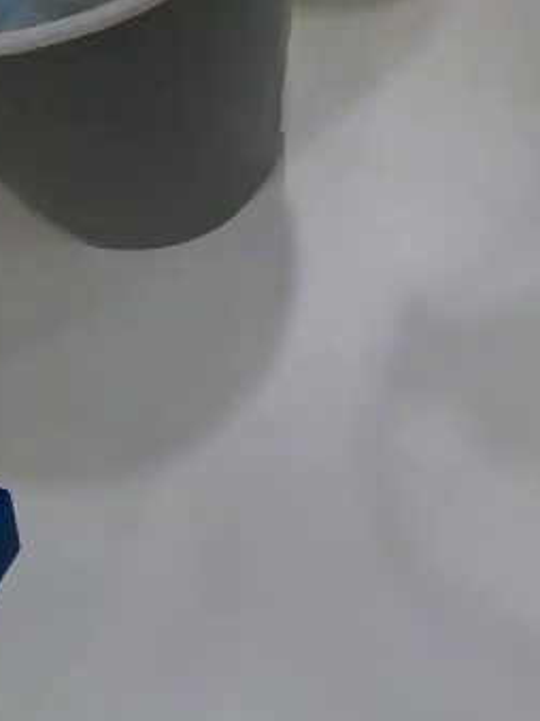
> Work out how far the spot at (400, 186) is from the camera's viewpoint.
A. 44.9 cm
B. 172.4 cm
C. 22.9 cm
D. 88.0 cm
A.
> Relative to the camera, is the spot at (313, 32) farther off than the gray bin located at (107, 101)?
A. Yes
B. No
A.
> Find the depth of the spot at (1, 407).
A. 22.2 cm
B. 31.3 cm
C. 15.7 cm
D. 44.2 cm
D.
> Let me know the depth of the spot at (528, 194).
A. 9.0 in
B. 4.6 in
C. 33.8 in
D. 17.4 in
D.
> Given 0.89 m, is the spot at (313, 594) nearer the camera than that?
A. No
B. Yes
B.
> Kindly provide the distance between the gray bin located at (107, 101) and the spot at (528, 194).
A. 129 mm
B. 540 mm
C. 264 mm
C.
